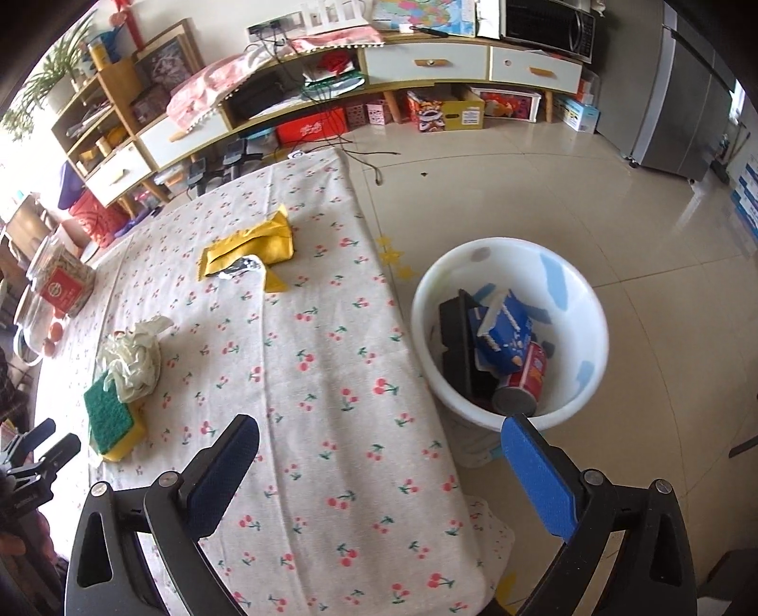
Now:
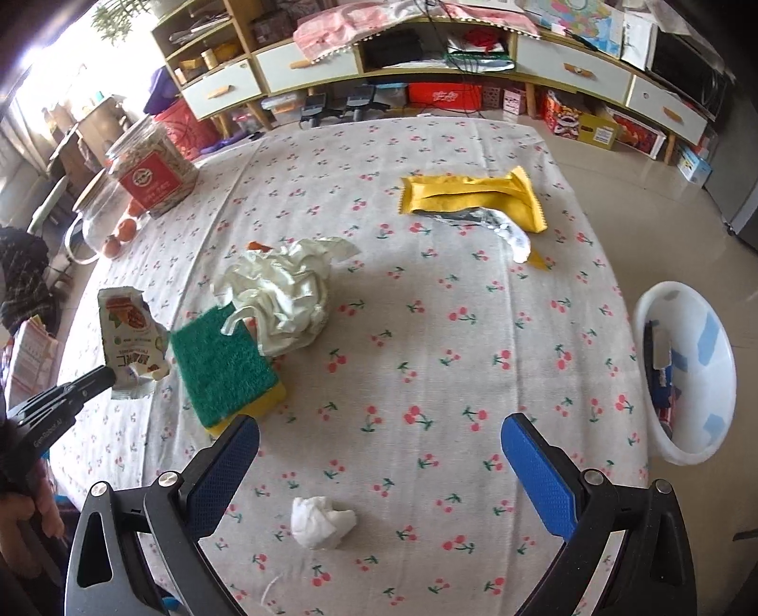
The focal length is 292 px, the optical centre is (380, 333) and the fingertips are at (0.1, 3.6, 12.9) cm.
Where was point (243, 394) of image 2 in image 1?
[117, 431]
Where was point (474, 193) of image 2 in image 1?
[239, 245]
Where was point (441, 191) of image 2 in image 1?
[220, 253]
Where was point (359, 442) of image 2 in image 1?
[182, 452]
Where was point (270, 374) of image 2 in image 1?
[128, 414]
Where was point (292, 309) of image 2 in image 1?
[129, 371]
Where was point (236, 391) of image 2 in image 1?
[114, 430]
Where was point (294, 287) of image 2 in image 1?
[132, 356]
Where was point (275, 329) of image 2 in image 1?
[126, 385]
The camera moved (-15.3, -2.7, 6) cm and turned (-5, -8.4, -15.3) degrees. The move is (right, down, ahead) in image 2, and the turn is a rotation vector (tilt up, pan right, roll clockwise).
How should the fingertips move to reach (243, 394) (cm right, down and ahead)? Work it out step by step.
Match in image 1: (117, 431)
Lens distortion: too large to triangulate
Depth ≈ 16.4 cm
Right of the camera ≈ -8.5 cm
Down from the camera ≈ 3.8 cm
Offset = (right, down, depth) - fingertips = (-8.5, 3.8, 16.4) - (0.1, 3.6, 12.9) = (-8.6, 0.2, 3.5) cm
If I closed now, would that point be between the fingertips? no
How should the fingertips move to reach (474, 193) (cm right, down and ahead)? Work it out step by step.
Match in image 1: (239, 245)
Lens distortion: too large to triangulate
Depth ≈ 21.6 cm
Right of the camera ≈ 7.9 cm
Down from the camera ≈ -11.8 cm
Offset = (right, down, depth) - fingertips = (7.9, -11.8, 21.6) - (0.1, 3.6, 12.9) = (7.8, -15.4, 8.7) cm
If I closed now, would that point be between the fingertips? no
